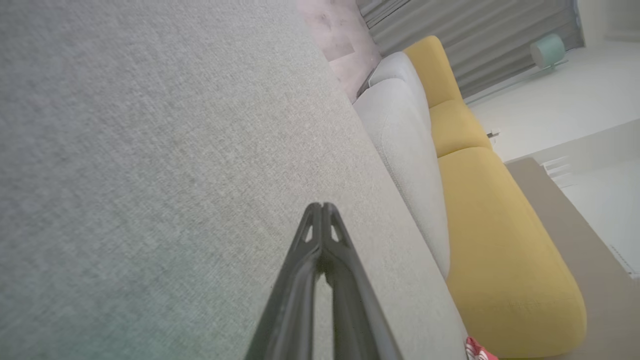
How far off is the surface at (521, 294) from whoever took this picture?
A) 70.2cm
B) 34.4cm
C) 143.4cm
A)
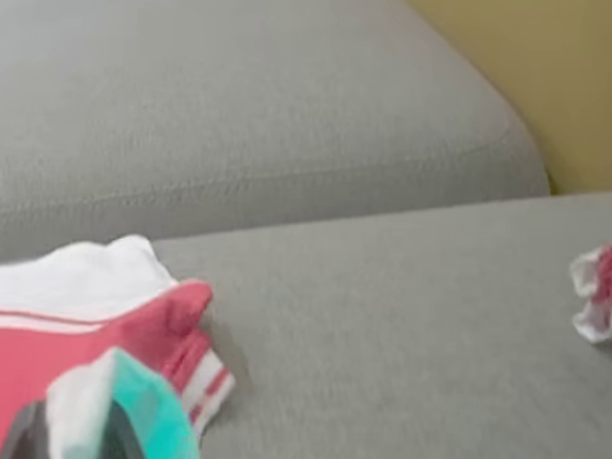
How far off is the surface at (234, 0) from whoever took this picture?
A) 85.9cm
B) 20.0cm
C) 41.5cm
A)
